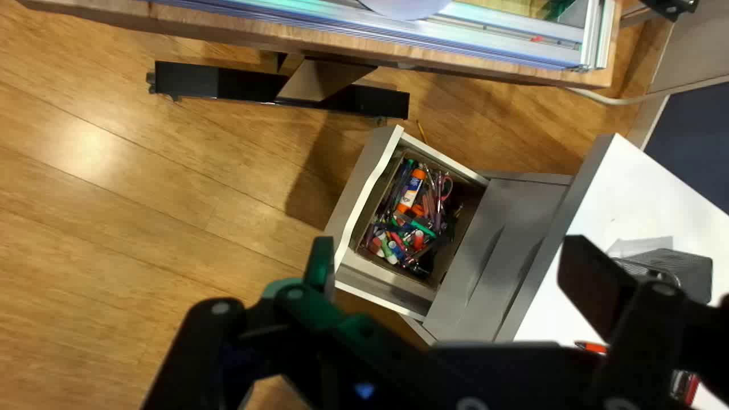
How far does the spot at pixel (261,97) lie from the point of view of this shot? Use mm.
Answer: That's 1072 mm.
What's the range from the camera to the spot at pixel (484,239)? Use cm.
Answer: Roughly 77.5 cm.
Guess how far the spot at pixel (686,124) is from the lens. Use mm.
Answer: 1398 mm from the camera.
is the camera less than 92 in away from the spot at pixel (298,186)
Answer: yes
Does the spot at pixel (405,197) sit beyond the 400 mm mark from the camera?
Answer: yes
